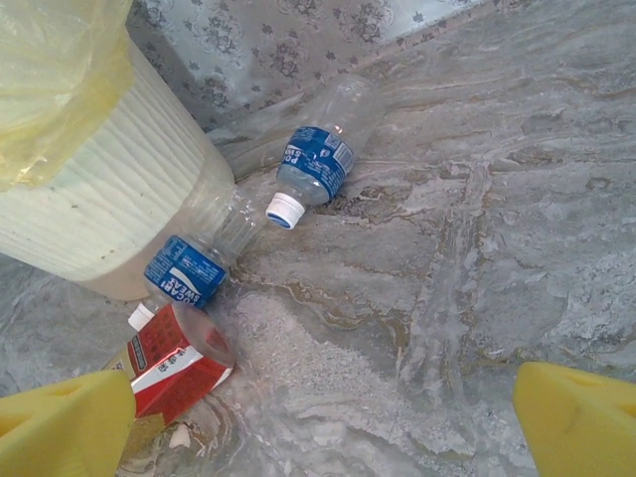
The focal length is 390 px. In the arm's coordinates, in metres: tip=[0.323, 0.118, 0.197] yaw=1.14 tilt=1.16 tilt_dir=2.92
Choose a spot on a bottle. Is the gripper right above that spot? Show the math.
Bottle: at (321, 151)
Where the gripper would land: (463, 474)
Gap right in the picture ≈ -0.053 m
Gap up in the picture ≈ 0.246 m
Picture right, in the arm's axes = (cos(yaw), sin(yaw)) = (cos(1.14), sin(1.14)) = (0.418, 0.909)
Picture up, in the arm's axes = (-sin(yaw), cos(yaw)) = (-0.909, 0.418)
Move = gap right × picture right + gap up × picture up = -0.053 × (0.418, 0.909) + 0.246 × (-0.909, 0.418) = (-0.246, 0.055) m
Goal = tip + move = (0.323, 0.118) + (-0.246, 0.055) = (0.077, 0.173) m
Distance to move = √((-0.246)² + 0.055²) = 0.252 m
Lined up (within 0.02 m)? 0.252 ≥ 0.02, so no
